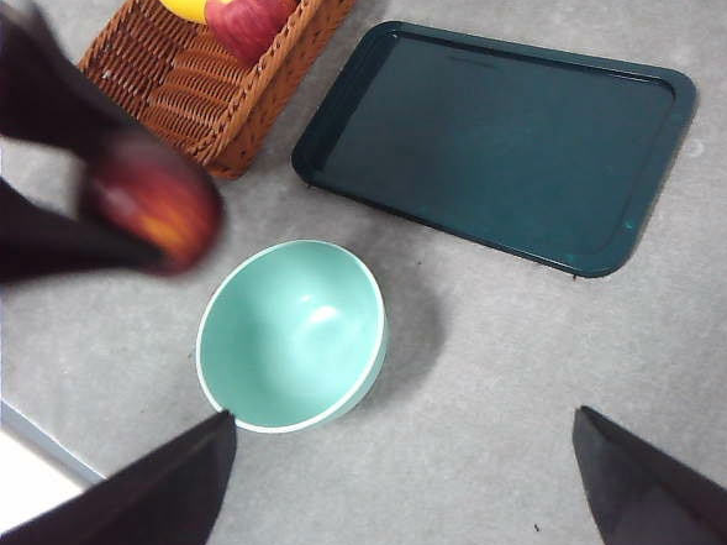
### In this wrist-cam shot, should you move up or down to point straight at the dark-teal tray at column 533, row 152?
up

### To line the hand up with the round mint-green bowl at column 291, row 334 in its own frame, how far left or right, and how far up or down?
left 7.9 cm / down 9.6 cm

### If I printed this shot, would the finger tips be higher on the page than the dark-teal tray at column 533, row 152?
no

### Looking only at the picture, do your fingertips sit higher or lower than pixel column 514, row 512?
higher

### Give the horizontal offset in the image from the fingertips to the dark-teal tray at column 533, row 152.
right 9.1 cm

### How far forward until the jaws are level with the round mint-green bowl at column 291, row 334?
24.7 cm

